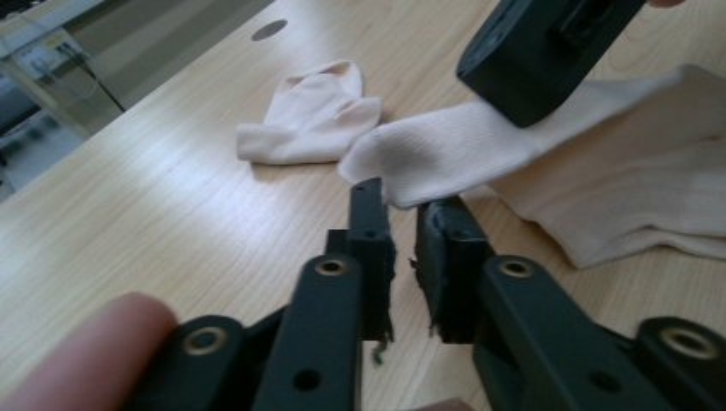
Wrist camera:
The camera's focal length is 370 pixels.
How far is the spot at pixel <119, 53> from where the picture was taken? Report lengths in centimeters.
approx. 125.9 centimeters
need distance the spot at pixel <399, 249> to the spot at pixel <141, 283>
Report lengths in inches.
approx. 6.2 inches
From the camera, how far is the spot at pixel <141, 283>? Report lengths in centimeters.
approx. 21.7 centimeters
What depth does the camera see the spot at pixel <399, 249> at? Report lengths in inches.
approx. 6.7 inches
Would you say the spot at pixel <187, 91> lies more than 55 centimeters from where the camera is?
no
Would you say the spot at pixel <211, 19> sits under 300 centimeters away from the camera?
yes
